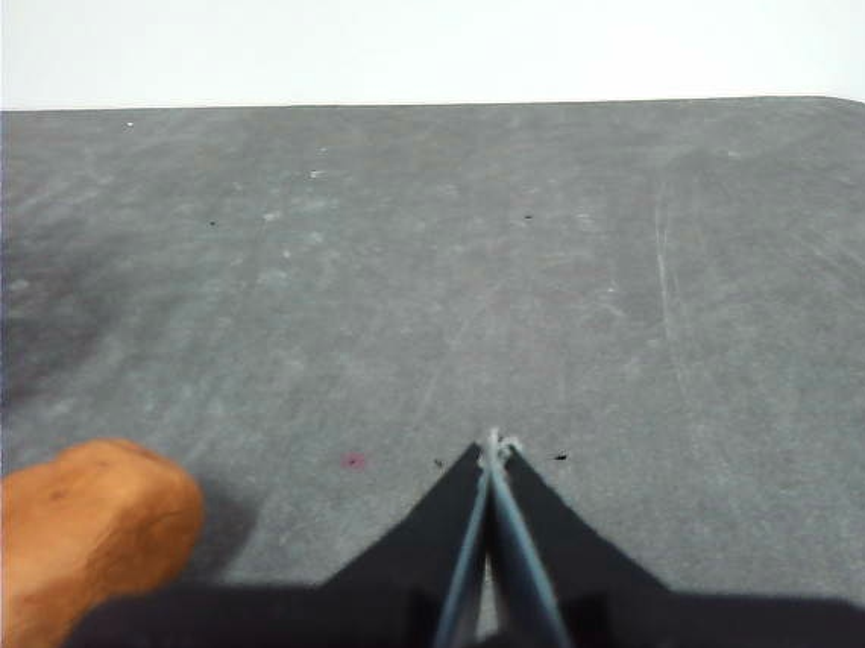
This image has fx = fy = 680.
Robot, how far forward along the tool axis is the potato at (84, 547) from your fingertips (cm)? Tell me briefly.
4.7 centimetres or so.

Vertically, in the tool's frame, how far is it from the tool tip's line to the potato at (84, 547) (cm)? Tell me briefly.
5.9 centimetres down relative to the gripper axis.

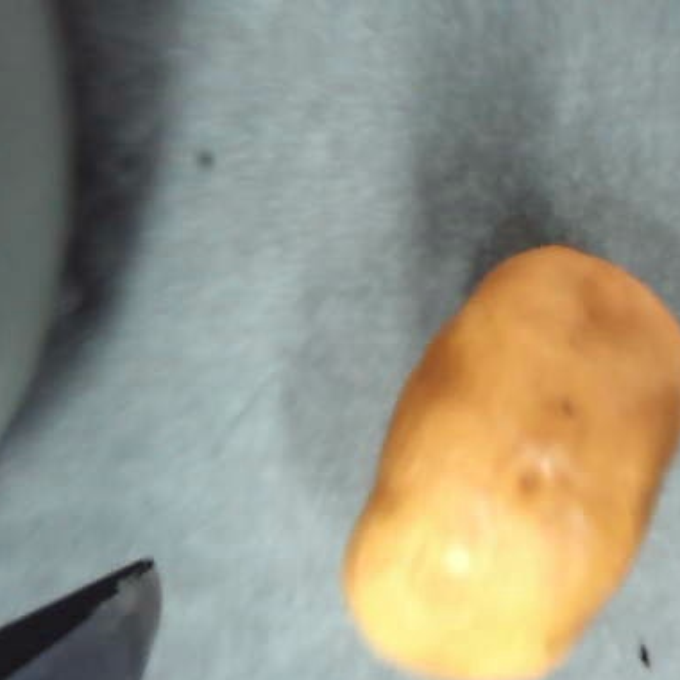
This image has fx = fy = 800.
Robot, how far forward along the tool axis is the potato at (523, 471) from your fingertips (cm)? Tell me briefly.
1.9 centimetres or so.

Vertically, in the tool's frame, how far is it from the tool tip's line to the potato at (523, 471) (cm)? Tell me briefly.
1.2 centimetres up relative to the gripper axis.

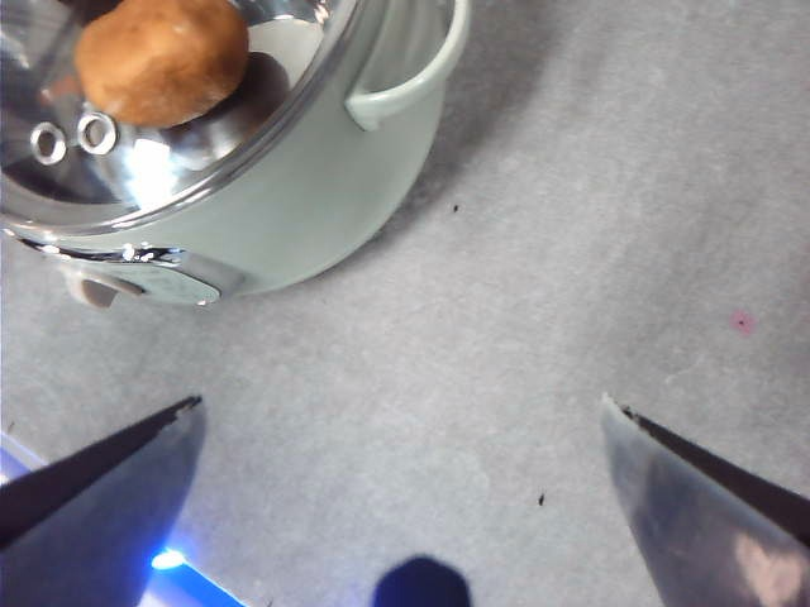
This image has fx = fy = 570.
Robot, how far forward along the tool axis is the potato at (160, 57) from your fingertips (cm)? Tell me briefly.
18.6 centimetres or so.

Vertically, in the tool's frame, how far is it from the tool tip's line to the potato at (160, 57) (cm)? Tell me briefly.
8.2 centimetres up relative to the gripper axis.

